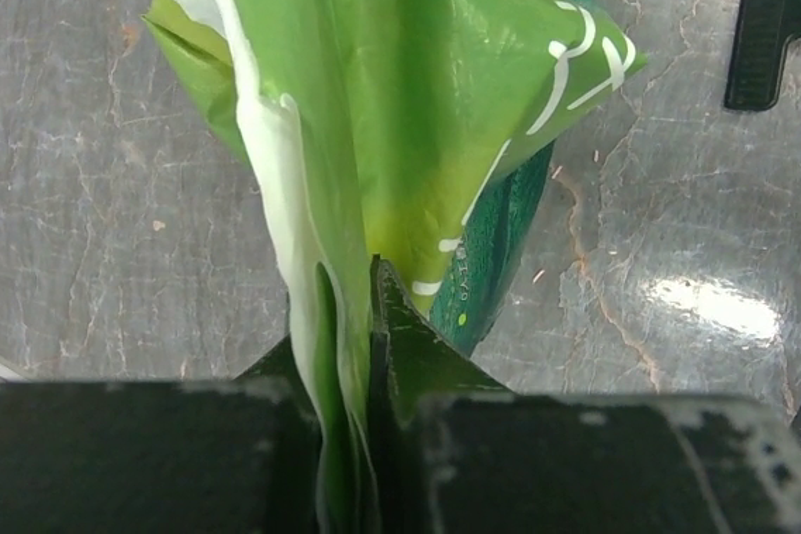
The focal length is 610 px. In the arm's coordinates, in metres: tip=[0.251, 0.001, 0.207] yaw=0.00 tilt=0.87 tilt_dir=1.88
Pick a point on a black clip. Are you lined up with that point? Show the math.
Black clip: pixel (798, 2)
Where the gripper would land if lowered vertically: (496, 209)
Error right in the picture ≈ 0.138 m
Error up in the picture ≈ 0.099 m
Picture right, in the arm's axes = (cos(yaw), sin(yaw)) = (cos(0.00), sin(0.00)) = (1.000, 0.000)
Picture up, in the arm's axes = (-sin(yaw), cos(yaw)) = (0.000, 1.000)
Move = error right * picture right + error up * picture up = 0.138 * (1.000, 0.000) + 0.099 * (0.000, 1.000) = (0.138, 0.099) m
Target = tip + move = (0.251, 0.001) + (0.138, 0.099) = (0.389, 0.100) m
Distance to move = sqrt(0.138^2 + 0.099^2) = 0.170 m
Lined up (within 0.02 m)? 0.170 >= 0.02, so no
